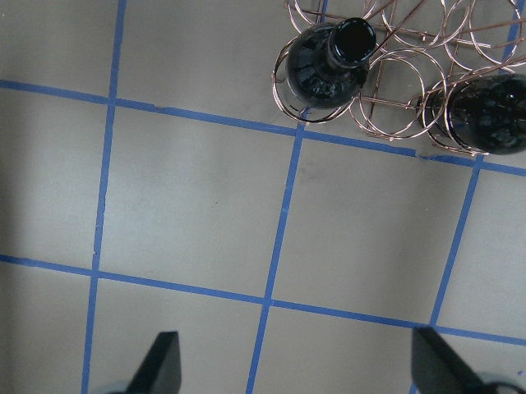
What's the forward offset of the bottle at (x=349, y=45) from the fingertips along the tool axis, in cm?
Answer:
In the pointing direction, the distance still to close between the jaws and the bottle at (x=349, y=45) is 8.3 centimeters.
How far should you strafe to line up with the bottle at (x=349, y=45), in cm?
Answer:
To line the gripper up with the bottle at (x=349, y=45), it needs to move 3.9 centimeters right.
